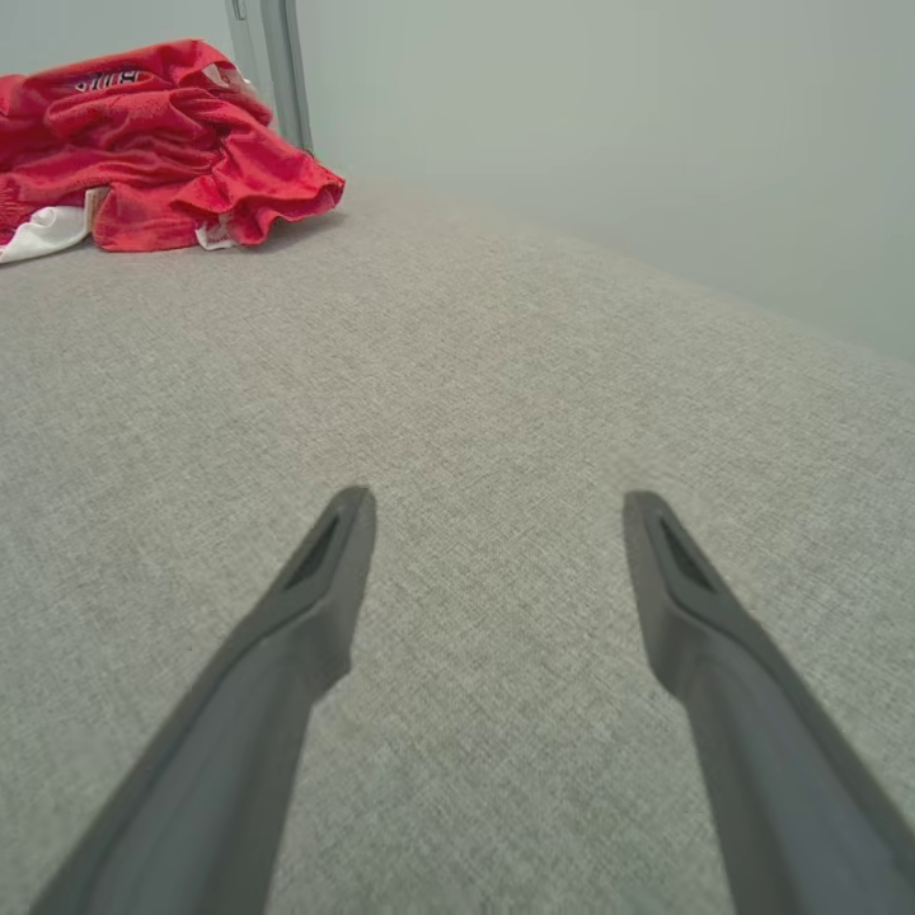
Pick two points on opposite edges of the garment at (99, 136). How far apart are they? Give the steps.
Physical size ≈ 10.9 cm
Edges: (94, 58), (107, 251)
Size in pixels = √((107 - 94)² + (251 - 58)²) = 193 px
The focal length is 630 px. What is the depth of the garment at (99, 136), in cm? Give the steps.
Distance = focal length · physical size / size in pixels = 630 · 10.9 / 193 = 35.6 cm
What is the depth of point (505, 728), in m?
0.146
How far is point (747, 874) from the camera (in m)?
0.063
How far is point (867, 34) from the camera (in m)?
0.470
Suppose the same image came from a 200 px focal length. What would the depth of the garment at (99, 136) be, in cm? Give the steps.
Distance = focal length · physical size / size in pixels = 200 · 10.9 / 193 = 11.3 cm
